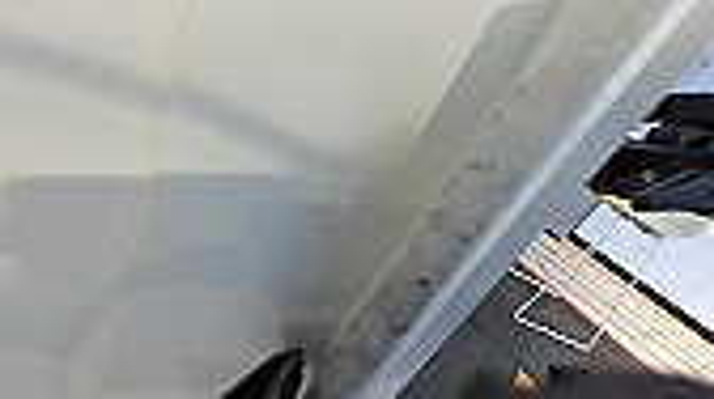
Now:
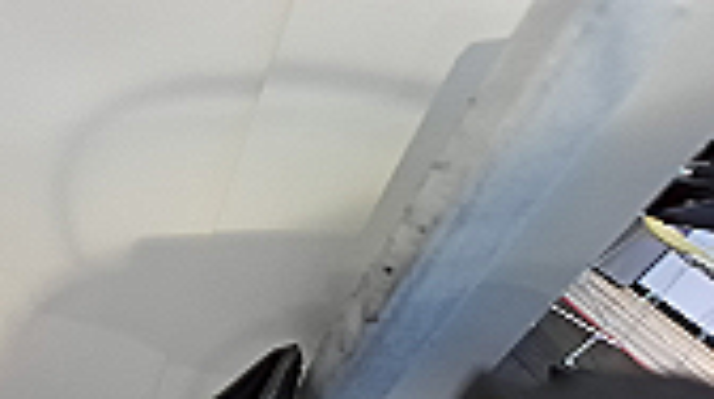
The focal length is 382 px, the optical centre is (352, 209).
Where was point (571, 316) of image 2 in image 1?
[521, 273]
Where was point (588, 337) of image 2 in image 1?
[536, 291]
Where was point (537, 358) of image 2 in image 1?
[485, 315]
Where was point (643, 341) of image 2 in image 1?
[581, 290]
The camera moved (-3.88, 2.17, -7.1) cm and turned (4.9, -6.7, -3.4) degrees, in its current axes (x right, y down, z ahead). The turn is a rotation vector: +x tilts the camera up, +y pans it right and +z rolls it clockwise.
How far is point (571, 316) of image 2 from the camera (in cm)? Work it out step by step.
In image 1: (521, 273)
Lens distortion: small
Corrected for the turn = (521, 273) rotated by (-4.9, 6.7, 3.4) degrees = (576, 325)
Shift in y = 325 - 316 = 9 px, too small to triangulate
Estimated depth ≈ 243.1 cm
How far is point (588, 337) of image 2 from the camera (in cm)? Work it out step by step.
In image 1: (536, 291)
Lens distortion: small
Corrected for the turn = (536, 291) rotated by (-4.9, 6.7, 3.4) degrees = (593, 346)
Shift in y = 346 - 337 = 9 px, too small to triangulate
Estimated depth ≈ 231.2 cm
